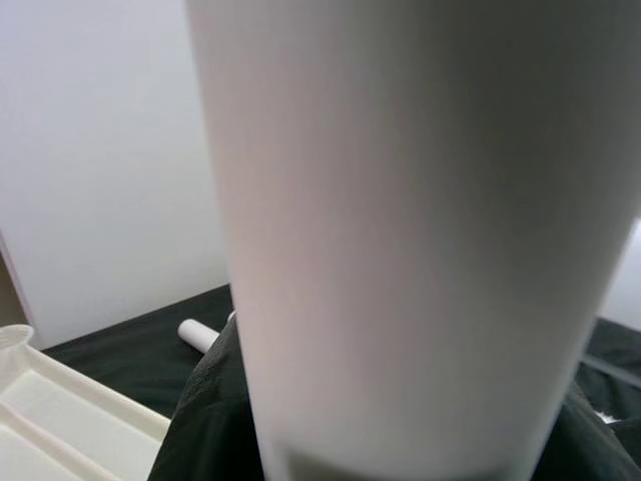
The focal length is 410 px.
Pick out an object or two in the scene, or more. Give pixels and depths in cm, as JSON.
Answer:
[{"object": "leg", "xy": [402, 230], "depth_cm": 4.6}]

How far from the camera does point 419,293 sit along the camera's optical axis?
0.05m

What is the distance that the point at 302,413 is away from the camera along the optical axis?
2.37 inches

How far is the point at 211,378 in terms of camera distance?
6.7cm

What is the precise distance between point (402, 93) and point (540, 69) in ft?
0.04

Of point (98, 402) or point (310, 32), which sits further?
point (98, 402)

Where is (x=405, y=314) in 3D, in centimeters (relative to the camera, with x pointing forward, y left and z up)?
(5.0, -1.0, -0.9)

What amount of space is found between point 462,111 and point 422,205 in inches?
0.41

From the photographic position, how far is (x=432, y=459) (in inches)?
2.39

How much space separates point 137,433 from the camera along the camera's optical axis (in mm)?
368

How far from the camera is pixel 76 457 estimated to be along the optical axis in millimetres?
352

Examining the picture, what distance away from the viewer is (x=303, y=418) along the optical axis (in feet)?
0.20

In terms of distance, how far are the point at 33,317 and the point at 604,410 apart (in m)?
0.71

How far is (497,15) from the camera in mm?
37

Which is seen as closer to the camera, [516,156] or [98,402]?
[516,156]

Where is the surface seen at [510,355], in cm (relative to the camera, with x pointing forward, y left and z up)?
(5.5, -2.5, -1.6)
